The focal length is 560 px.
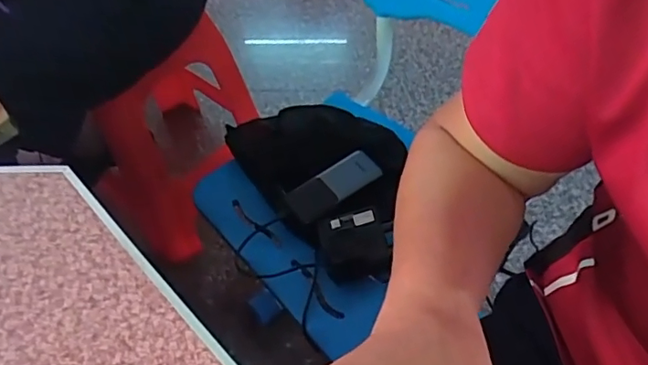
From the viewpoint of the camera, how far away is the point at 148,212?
45.18 inches

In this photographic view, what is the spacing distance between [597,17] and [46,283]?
32.2 cm

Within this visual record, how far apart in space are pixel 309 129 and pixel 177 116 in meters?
0.91

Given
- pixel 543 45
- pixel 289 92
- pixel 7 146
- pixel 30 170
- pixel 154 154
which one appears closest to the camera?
pixel 543 45

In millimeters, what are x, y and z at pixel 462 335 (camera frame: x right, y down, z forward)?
(50, 55, 198)

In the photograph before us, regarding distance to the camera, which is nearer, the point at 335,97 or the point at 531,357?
the point at 531,357

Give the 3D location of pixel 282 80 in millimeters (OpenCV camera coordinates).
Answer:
(-113, -281, 1541)

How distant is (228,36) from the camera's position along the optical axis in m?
1.90

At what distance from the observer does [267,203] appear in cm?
74.7

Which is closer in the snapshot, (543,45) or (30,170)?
(543,45)

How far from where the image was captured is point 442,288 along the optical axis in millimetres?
223

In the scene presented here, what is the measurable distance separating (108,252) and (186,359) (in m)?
0.09

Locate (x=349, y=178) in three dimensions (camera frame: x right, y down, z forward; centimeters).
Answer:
(3.4, -0.5, 73.0)

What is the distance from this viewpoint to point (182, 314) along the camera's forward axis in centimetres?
30.7

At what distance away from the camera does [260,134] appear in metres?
0.81

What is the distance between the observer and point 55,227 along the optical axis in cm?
35.5

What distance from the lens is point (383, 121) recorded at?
84.4 centimetres

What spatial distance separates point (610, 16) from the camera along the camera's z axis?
22.8 centimetres

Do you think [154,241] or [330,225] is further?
[154,241]

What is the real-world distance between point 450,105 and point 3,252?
30.5cm

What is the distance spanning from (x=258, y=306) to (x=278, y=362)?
0.11 m

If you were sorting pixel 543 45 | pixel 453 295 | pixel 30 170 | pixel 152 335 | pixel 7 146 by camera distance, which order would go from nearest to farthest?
1. pixel 453 295
2. pixel 543 45
3. pixel 152 335
4. pixel 30 170
5. pixel 7 146

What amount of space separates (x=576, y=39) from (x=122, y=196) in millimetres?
1016
